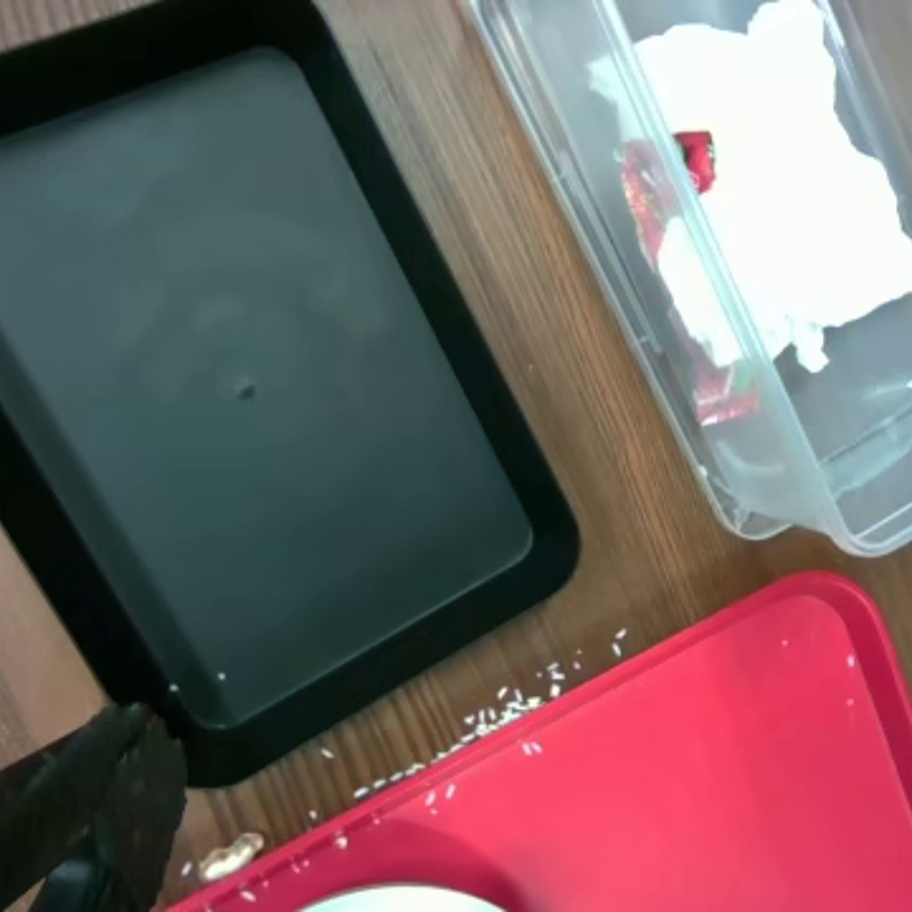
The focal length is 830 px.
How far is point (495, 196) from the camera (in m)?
0.379
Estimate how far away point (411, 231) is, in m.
0.362
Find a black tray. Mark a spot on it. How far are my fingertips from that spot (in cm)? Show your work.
Where the fingertips would meet: pixel (565, 749), depth ≈ 9.5 cm
Black tray: pixel (112, 214), depth ≈ 32.8 cm
Ahead = object depth − fingertip depth = 32.8 − 9.5 = 23.3 cm
Right of the fingertips ≈ -18.4 cm
Down from the fingertips ≈ -13.2 cm
Distance = √(ahead² + right² + down²) = √(23.3² + (-18.4)² + (-13.2)²) = 32.5 cm
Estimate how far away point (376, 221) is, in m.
0.361
